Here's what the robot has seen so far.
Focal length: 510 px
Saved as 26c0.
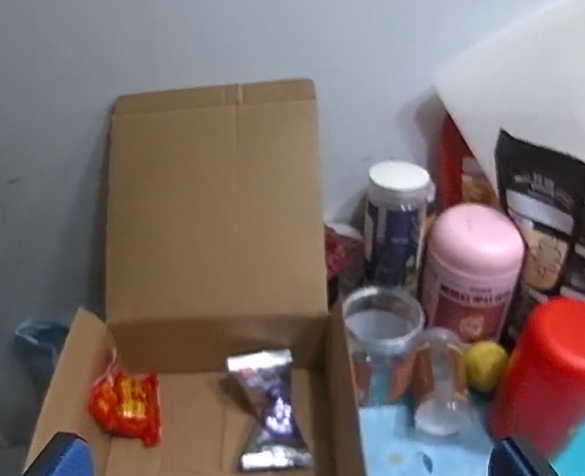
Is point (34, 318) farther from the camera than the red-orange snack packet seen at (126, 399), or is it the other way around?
Point (34, 318).

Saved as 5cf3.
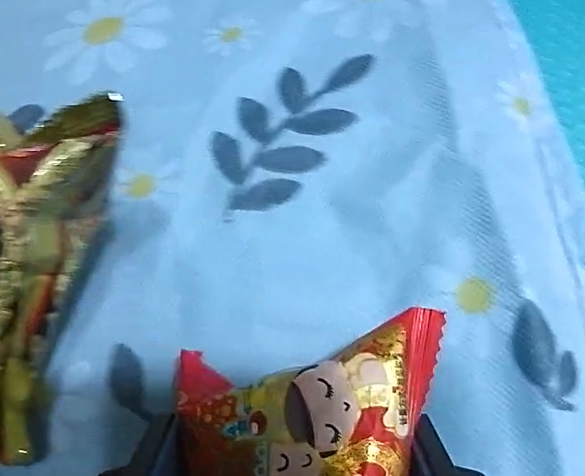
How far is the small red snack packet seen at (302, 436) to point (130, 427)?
6.0 centimeters.

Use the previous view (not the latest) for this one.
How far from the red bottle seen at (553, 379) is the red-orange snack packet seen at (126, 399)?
40.2 centimeters.

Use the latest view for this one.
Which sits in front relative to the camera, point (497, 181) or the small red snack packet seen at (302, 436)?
The small red snack packet seen at (302, 436).

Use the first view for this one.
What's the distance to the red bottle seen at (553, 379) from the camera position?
37.7 centimeters.

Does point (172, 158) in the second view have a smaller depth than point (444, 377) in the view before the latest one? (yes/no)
Yes.

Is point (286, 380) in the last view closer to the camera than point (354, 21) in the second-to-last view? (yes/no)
Yes.

